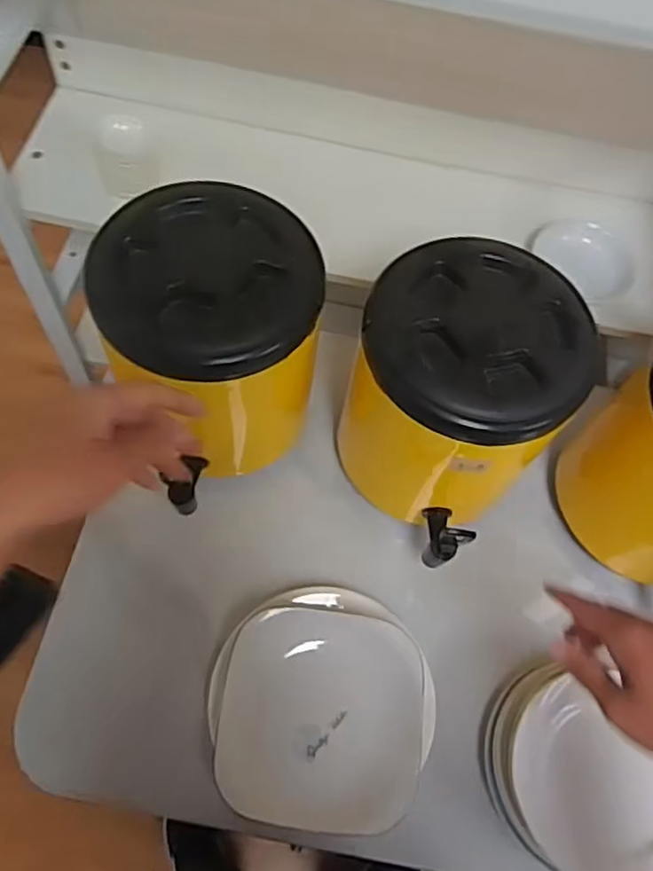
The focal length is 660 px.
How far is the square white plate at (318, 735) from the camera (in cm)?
65.3
